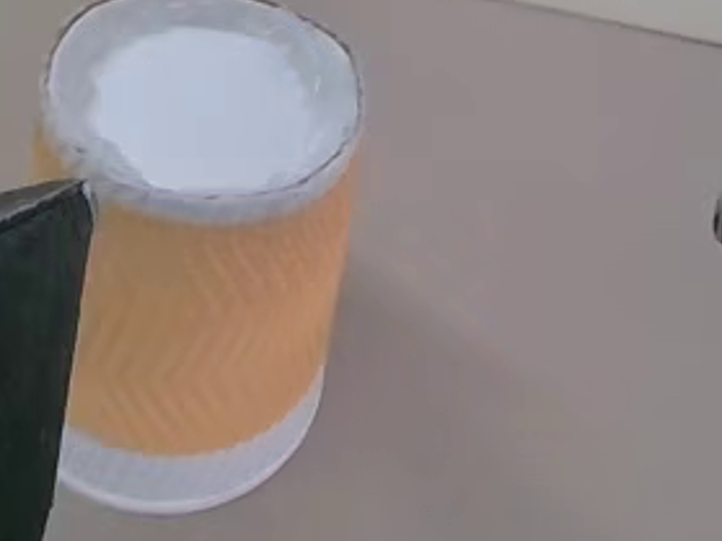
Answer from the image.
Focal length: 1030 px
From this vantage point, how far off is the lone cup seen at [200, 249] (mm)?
168 millimeters.
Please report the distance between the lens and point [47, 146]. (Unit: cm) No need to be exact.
17 centimeters.
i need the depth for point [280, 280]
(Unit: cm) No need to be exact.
18 centimeters.
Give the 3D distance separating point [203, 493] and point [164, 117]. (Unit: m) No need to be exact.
0.08 meters.
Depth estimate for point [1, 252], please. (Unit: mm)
75 millimeters.
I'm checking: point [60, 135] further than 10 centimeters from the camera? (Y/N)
Y.
